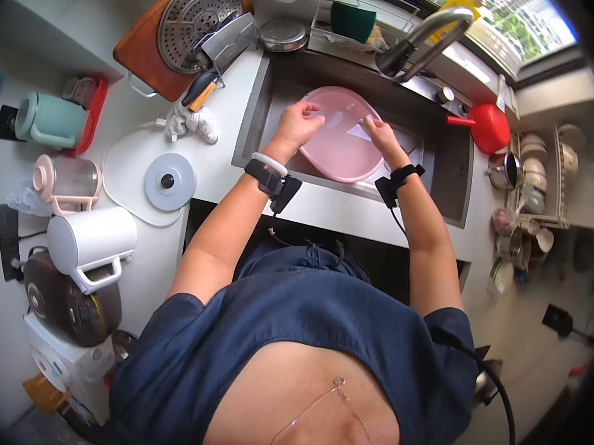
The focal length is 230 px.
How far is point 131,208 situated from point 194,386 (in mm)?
554

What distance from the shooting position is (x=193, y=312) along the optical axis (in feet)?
0.67

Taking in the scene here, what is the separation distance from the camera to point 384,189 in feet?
1.50

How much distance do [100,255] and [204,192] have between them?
42.6cm

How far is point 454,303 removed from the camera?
9.60 inches

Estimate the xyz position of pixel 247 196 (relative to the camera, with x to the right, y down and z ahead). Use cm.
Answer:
(-7.3, -3.9, 33.4)

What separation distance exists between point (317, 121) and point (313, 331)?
0.33m

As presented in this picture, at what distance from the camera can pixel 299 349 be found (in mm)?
199

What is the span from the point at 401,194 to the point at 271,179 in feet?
0.83

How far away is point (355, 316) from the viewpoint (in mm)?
234

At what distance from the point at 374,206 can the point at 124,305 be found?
77.2 cm

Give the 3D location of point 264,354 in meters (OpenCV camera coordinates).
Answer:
(-0.027, 0.120, 0.181)

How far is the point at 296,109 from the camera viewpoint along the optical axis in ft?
1.19

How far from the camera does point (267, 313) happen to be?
21.9 cm

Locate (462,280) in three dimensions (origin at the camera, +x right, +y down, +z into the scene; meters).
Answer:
(0.625, 0.218, 0.668)

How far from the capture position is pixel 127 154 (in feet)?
1.60

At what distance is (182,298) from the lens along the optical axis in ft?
0.73

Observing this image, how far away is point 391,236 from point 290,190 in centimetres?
32.9
